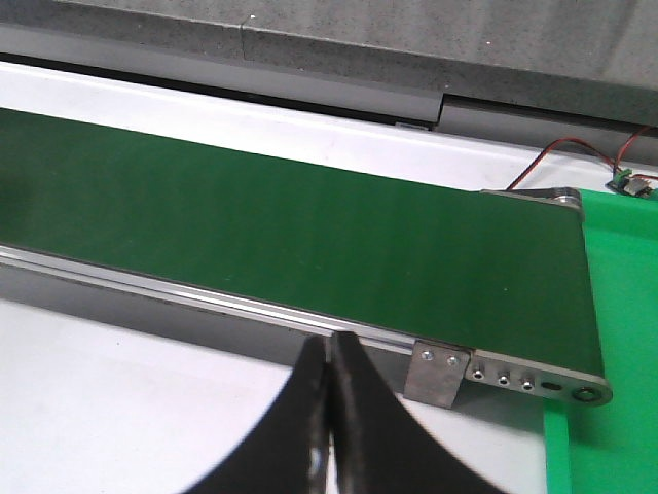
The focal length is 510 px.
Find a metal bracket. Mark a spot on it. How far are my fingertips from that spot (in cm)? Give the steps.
Where the fingertips would meet: at (338, 374), depth ≈ 11.7 cm
Metal bracket: at (437, 373), depth ≈ 32.2 cm
Ahead = object depth − fingertip depth = 32.2 − 11.7 = 20.5 cm
Right of the fingertips ≈ 6.8 cm
Down from the fingertips ≈ 5.5 cm
Distance = √(ahead² + right² + down²) = √(20.5² + 6.8² + 5.5²) = 22.3 cm
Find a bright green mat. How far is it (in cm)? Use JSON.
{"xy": [618, 268], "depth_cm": 44.6}
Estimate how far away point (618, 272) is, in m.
0.44
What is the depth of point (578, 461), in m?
0.33
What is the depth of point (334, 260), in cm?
35.1
